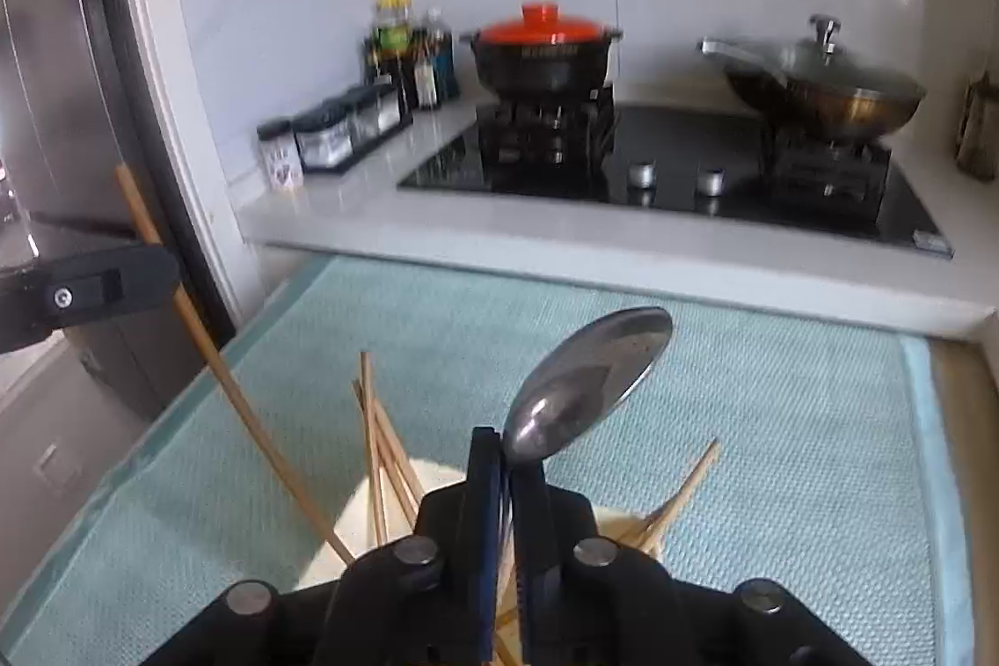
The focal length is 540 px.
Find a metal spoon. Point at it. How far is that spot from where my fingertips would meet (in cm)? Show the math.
Where the fingertips would meet: at (506, 448), depth ≈ 12.9 cm
Metal spoon: at (590, 382), depth ≈ 11.8 cm
Forward = object depth - fingertip depth = 11.8 - 12.9 = -1.1 cm
Right of the fingertips ≈ 1.9 cm
Down from the fingertips ≈ -1.8 cm
Distance = sqrt(forward^2 + right^2 + down^2) = sqrt((-1.1)^2 + 1.9^2 + (-1.8)^2) = 2.8 cm
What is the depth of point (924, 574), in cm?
28.1
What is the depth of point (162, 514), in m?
0.399
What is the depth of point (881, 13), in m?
0.720
